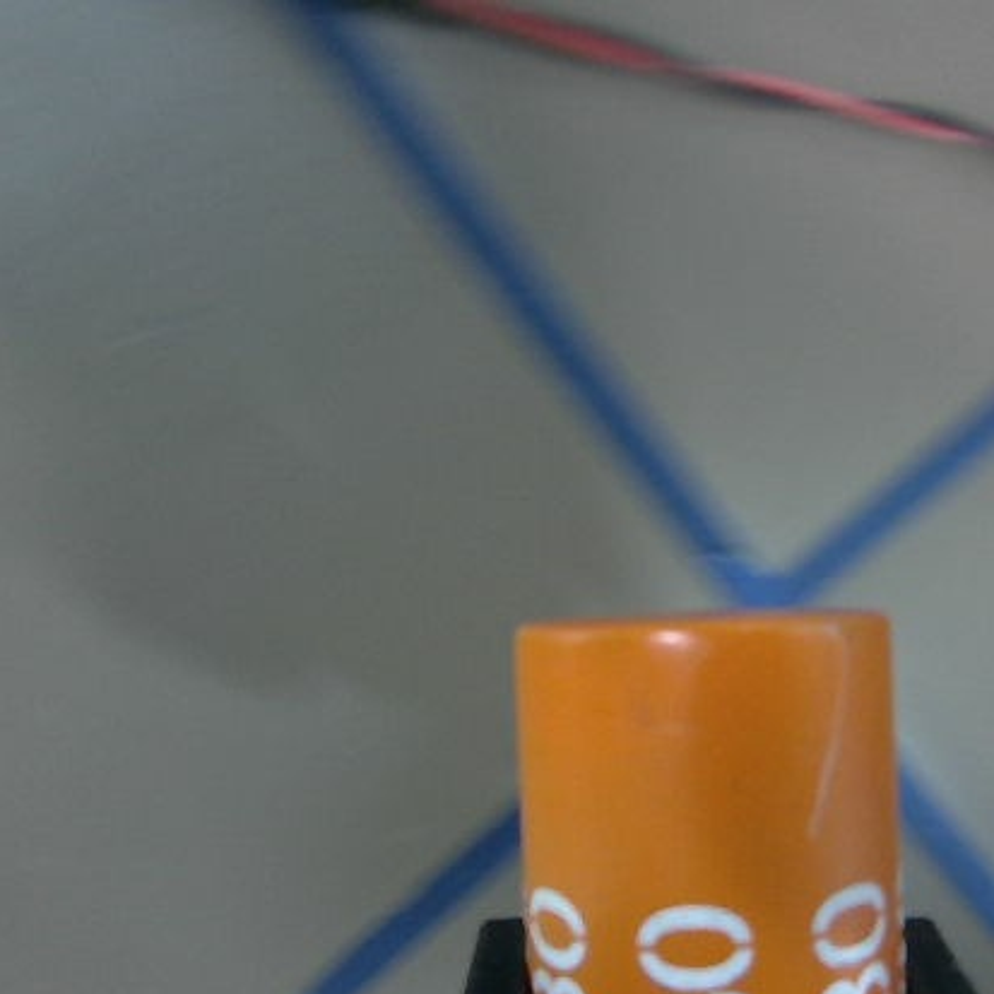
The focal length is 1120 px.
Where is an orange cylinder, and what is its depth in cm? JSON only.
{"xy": [716, 949], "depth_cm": 11.9}
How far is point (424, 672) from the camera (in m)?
0.250
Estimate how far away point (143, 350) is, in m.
0.229
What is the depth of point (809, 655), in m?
0.120
